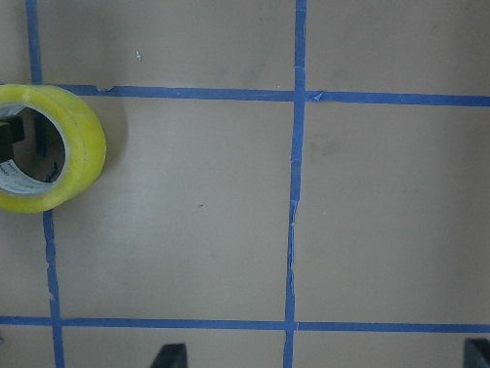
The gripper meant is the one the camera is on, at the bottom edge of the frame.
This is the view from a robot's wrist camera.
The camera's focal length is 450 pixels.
(1) So is the tape at (4, 184) left of the fingers, or right of them?
Solution: left
(2) Up-down offset from the TCP line to the tape at (4, 184), per the wrist camera in m?
Solution: up by 0.036
(3) How far must you still advance to be level with the tape at (4, 184) in m? Leave out the unit.
Solution: 0.243
